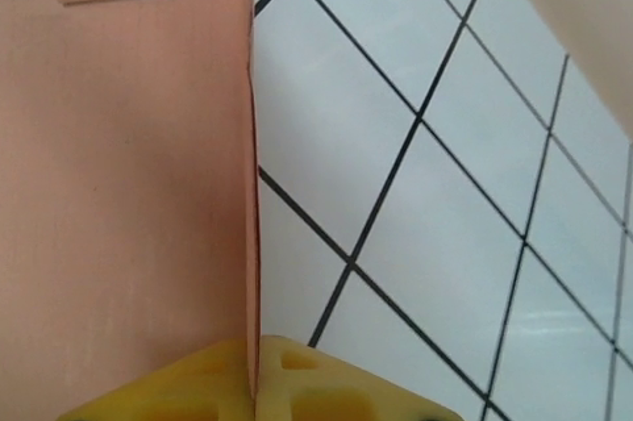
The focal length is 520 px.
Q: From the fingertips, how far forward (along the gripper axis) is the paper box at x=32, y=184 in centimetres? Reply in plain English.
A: Ignoring sideways offset, the paper box at x=32, y=184 is ahead of the fingertips along the tool axis by 3.5 cm.
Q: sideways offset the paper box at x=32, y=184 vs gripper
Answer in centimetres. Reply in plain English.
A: Compared with the fingertips, the paper box at x=32, y=184 sits off to the side by 4.9 cm left.
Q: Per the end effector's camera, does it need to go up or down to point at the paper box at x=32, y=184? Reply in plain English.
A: In the wrist camera image, pointing straight at the paper box at x=32, y=184 requires the gripper to move up.
